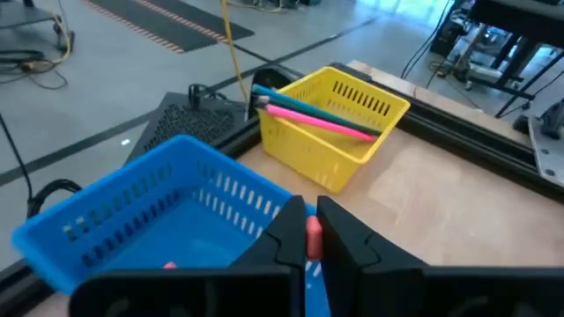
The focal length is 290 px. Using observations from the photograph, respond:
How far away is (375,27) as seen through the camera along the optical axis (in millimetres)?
4055

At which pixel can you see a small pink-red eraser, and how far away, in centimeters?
(314, 237), 8.4 centimeters

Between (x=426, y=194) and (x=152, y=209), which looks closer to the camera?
(x=152, y=209)

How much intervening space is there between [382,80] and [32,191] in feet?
4.591

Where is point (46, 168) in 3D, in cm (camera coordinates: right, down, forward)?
(-105.4, 3.2, 124.9)

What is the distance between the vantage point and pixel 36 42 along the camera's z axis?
6.702 ft

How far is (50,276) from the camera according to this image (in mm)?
121

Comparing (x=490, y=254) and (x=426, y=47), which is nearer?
(x=490, y=254)

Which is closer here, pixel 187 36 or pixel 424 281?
pixel 424 281

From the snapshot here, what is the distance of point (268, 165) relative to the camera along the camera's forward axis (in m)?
0.282

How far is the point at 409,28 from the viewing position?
424.9 centimetres

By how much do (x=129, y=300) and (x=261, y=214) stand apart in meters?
0.165

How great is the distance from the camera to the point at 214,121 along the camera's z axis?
772 millimetres

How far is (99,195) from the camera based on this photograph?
6.39 inches

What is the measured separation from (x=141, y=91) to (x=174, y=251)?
1915 millimetres

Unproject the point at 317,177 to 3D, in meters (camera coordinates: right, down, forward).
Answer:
(0.031, 0.015, 0.266)

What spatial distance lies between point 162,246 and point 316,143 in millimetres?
138

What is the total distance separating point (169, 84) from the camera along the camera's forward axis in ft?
6.394
